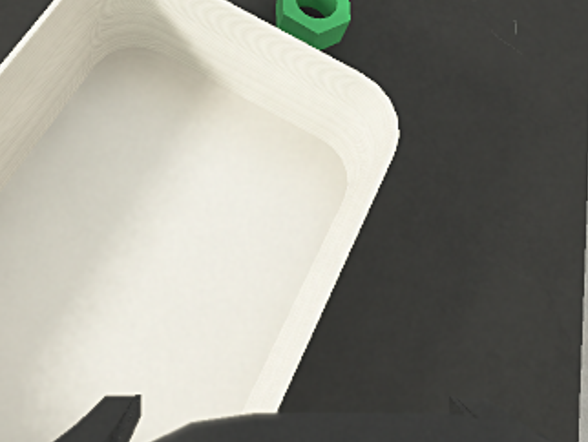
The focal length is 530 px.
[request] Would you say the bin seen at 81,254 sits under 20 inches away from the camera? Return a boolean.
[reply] true
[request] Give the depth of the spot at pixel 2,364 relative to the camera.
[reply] 9.0 inches.
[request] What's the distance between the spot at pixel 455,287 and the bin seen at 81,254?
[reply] My estimate is 7.6 inches.
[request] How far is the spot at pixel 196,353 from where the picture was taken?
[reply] It's 9.8 inches away.
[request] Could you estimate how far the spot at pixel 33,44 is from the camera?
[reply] Its depth is about 8.4 inches.
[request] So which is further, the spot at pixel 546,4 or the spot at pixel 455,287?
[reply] The spot at pixel 546,4 is the more distant one.
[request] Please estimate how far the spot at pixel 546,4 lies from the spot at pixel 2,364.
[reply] 15.2 inches or so.
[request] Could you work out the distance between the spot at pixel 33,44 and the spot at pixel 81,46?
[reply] Around 1.7 inches.
